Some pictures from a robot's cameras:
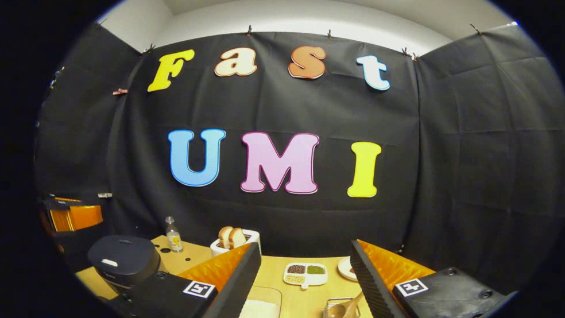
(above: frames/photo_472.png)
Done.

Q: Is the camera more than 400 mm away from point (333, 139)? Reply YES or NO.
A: YES.
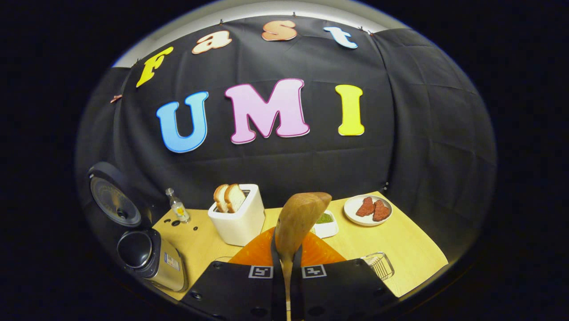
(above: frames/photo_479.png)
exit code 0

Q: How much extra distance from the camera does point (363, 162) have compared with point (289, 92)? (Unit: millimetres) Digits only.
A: 159
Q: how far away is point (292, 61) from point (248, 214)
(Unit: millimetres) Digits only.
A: 754
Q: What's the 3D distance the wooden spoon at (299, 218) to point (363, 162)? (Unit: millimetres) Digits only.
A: 785
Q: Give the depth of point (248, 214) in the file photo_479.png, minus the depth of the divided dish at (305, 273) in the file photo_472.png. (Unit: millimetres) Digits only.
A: -181
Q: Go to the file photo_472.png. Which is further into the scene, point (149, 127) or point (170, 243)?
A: point (149, 127)
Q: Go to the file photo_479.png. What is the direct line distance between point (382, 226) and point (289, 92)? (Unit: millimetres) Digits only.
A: 724
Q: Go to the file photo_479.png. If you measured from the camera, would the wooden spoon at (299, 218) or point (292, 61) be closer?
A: wooden spoon at (299, 218)
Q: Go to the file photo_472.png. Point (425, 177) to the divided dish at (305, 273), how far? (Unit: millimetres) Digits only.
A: 828
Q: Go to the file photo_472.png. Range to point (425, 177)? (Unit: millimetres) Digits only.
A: 781
